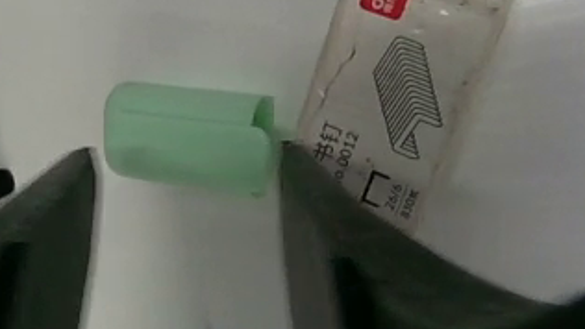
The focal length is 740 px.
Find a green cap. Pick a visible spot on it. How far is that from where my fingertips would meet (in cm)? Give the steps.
Where the fingertips would meet: pixel (186, 165), depth: about 14.9 cm
Green cap: pixel (189, 135), depth: about 16.5 cm
Ahead = object depth - fingertip depth = 16.5 - 14.9 = 1.6 cm
Right of the fingertips: about 0.0 cm
Down from the fingertips: about -0.4 cm
Distance = sqrt(ahead^2 + right^2 + down^2) = sqrt(1.6^2 + 0.0^2 + (-0.4)^2) = 1.6 cm
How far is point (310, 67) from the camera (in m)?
0.167
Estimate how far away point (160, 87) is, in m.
0.179
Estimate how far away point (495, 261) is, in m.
0.156
